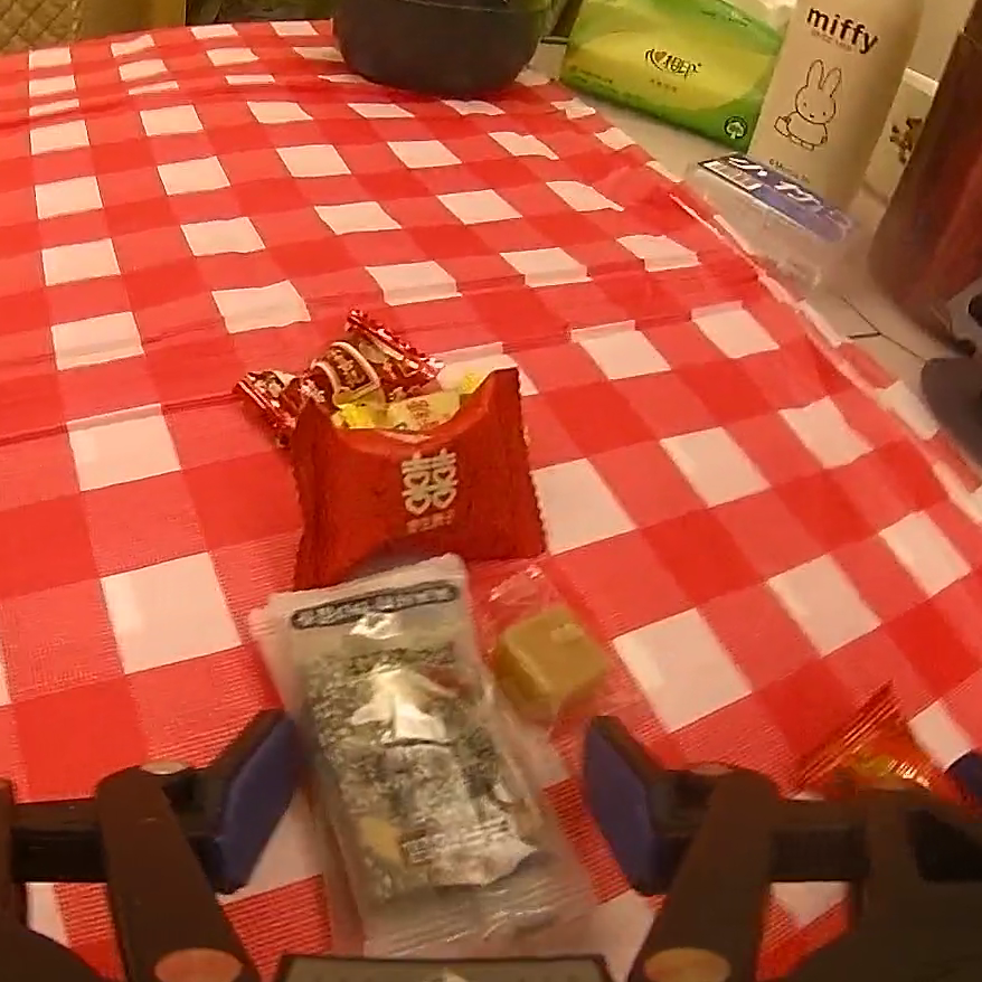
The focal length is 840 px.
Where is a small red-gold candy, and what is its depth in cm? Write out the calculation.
Position in the image: (450, 490)
Endpoints: (298, 494), (528, 461)
Size in pixels = √((528 - 298)² + (494 - 461)²) = 232 px
Real size ≈ 5.8 cm
Depth = focal length · real size / size in pixels = 840 · 5.8 / 232 = 21.0 cm
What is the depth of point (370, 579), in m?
0.181
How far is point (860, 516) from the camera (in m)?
0.249
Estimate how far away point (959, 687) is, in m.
0.208
